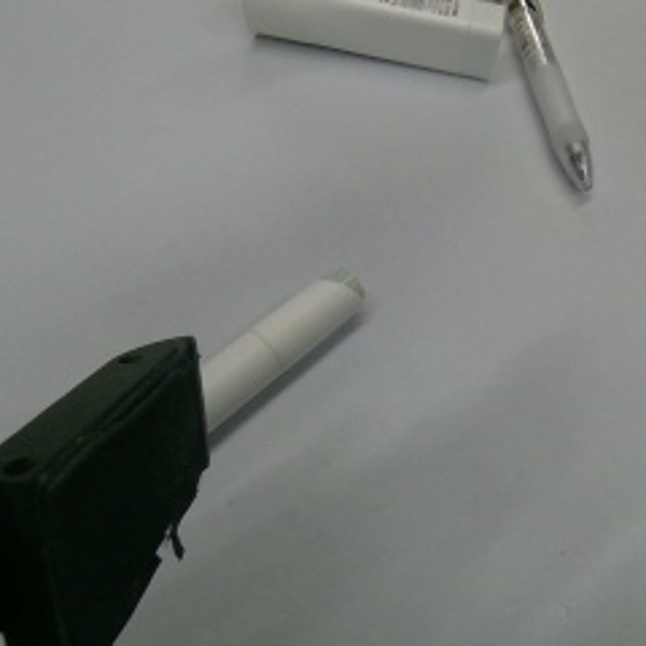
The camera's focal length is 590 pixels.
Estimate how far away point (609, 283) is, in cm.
16.6
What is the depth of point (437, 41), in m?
0.199
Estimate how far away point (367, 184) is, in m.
0.177
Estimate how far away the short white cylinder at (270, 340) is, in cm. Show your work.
Real size ≈ 1.2 cm
Edges: (258, 324), (292, 367)
Apparent size = sqrt((292 - 258)^2 + (367 - 324)^2) = 55 px
Distance from the camera = focal length * real size / apparent size = 590 * 1.2 / 55 = 12.9 cm
